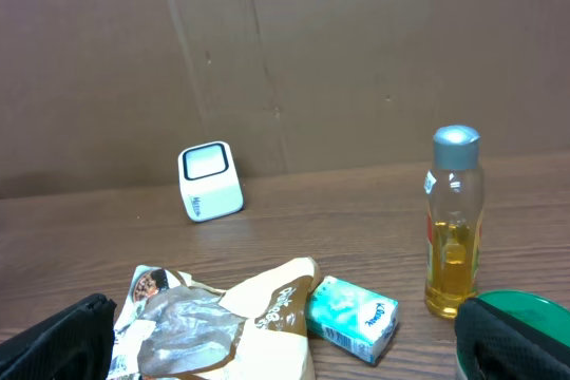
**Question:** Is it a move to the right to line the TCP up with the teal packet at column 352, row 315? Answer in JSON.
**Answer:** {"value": true}

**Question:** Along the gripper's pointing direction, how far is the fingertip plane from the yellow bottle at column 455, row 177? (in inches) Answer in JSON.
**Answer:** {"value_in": 6.4}

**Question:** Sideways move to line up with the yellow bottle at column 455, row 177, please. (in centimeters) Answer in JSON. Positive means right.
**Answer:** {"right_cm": 11.9}

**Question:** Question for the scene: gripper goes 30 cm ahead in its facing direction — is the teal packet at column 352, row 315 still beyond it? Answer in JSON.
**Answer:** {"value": false}

